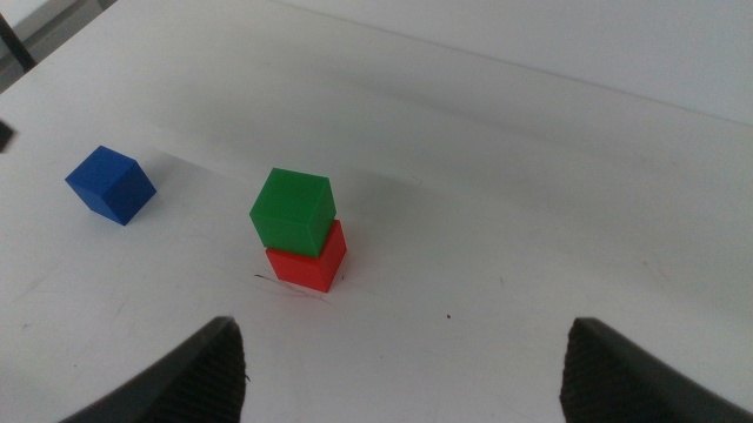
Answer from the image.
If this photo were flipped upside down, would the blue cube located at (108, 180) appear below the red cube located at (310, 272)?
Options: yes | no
yes
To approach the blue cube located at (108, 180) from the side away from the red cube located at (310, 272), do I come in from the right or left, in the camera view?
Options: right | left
left
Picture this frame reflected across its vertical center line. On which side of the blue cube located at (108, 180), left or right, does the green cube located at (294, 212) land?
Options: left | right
left
